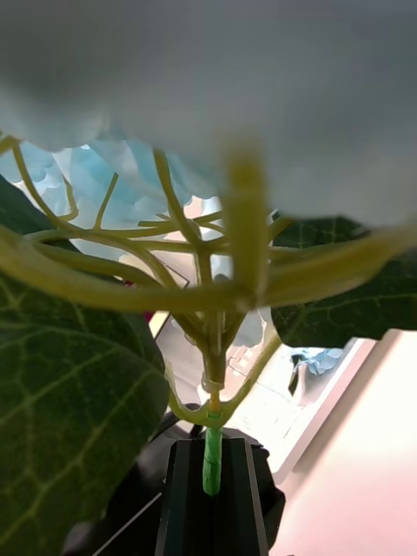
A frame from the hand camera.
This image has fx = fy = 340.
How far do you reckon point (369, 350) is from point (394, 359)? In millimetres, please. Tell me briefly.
Around 39 mm, point to point.
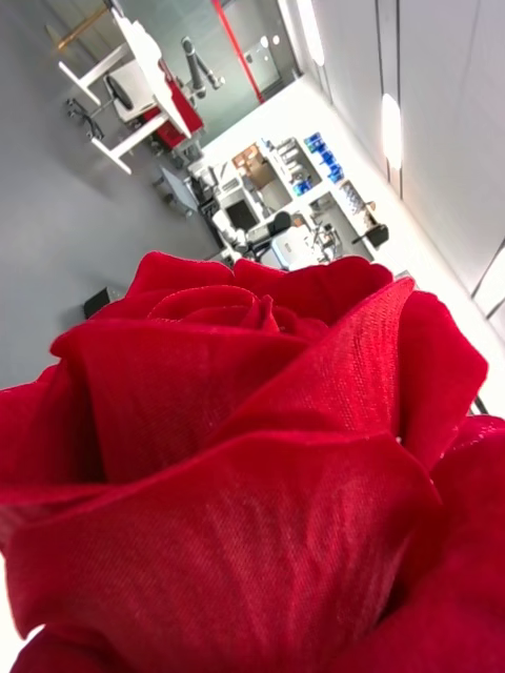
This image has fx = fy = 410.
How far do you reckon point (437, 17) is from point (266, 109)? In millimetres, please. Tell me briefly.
Around 3367 mm, point to point.
